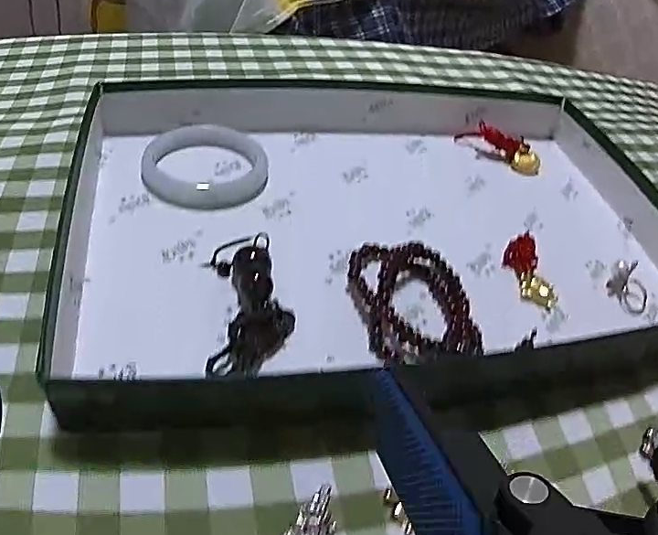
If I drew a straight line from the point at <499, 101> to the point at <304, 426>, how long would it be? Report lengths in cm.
28 centimetres.
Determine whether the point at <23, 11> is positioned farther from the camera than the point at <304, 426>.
Yes.
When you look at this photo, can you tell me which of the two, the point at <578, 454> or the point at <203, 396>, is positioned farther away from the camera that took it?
The point at <578, 454>.
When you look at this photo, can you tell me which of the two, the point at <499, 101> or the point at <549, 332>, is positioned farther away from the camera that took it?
The point at <499, 101>.
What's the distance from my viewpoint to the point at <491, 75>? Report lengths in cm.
53 centimetres.
